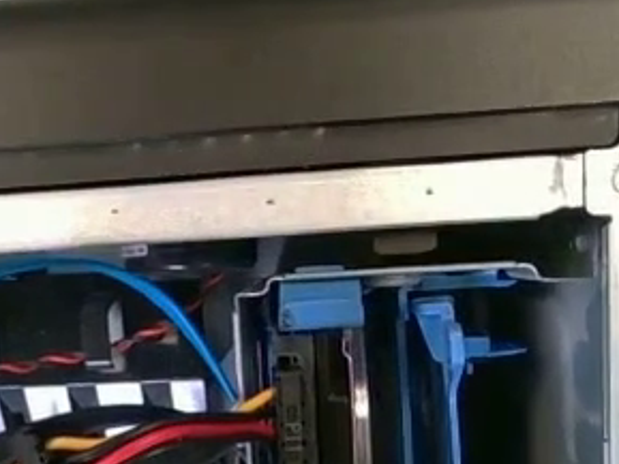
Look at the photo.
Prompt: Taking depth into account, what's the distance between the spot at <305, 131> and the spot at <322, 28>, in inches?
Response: 0.7 in

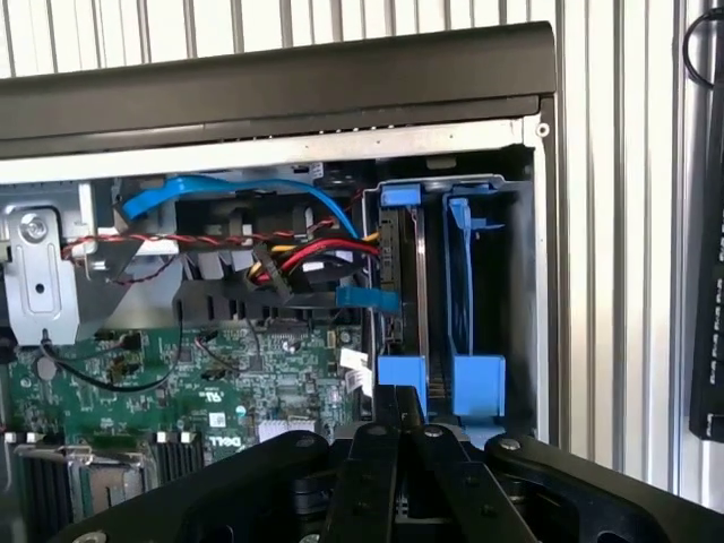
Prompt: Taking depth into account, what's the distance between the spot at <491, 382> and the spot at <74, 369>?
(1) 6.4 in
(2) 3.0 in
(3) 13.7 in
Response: 3

